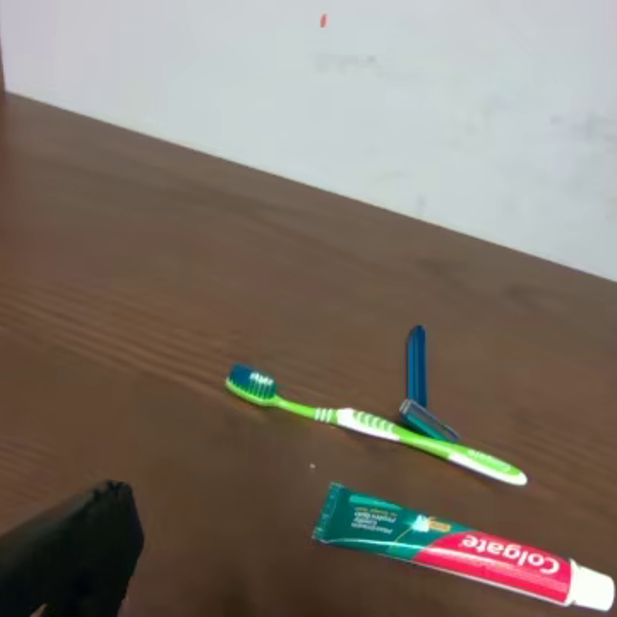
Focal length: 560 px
Would a 0.21 m advance of the TCP along its approach vector fall short of the toothpaste @ column 364, row 523? (Y/N) N.
What distance lies between the toothbrush @ column 251, row 384 and the tips of the gripper in m? Reply in plain English. Estimated at 0.247 m.
Must the jaws be moved left so they line up with the toothpaste @ column 364, row 523? (Y/N) Y.
